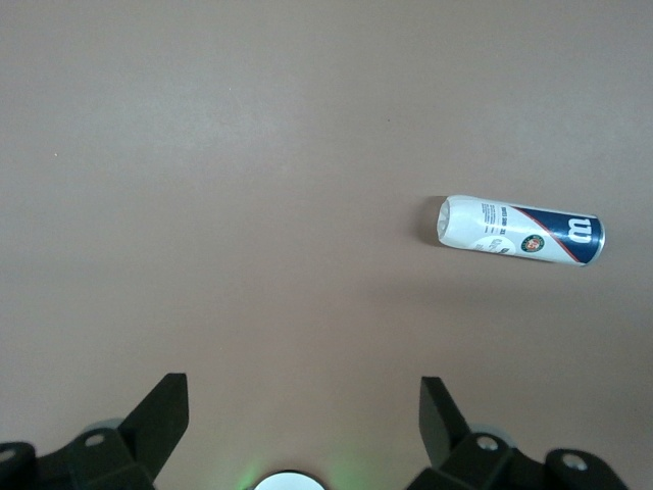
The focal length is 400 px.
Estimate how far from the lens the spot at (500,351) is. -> 64.4 cm.
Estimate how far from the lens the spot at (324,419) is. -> 67.5 cm.
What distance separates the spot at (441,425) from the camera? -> 12.2 cm.
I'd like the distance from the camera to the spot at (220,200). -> 60.3 cm.
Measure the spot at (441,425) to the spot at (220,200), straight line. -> 53.7 cm.
